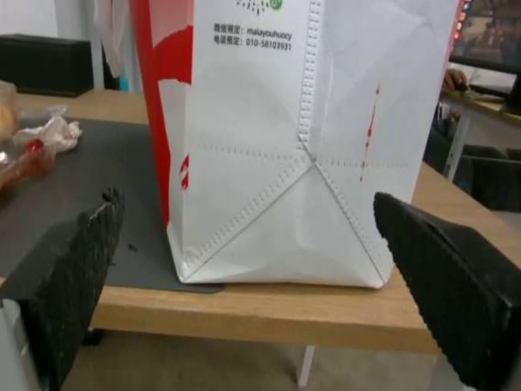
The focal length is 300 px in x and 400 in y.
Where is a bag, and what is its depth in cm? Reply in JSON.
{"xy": [294, 133], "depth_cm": 23.5}
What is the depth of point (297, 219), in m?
0.251
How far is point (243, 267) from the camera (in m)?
0.263
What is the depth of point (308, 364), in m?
1.127
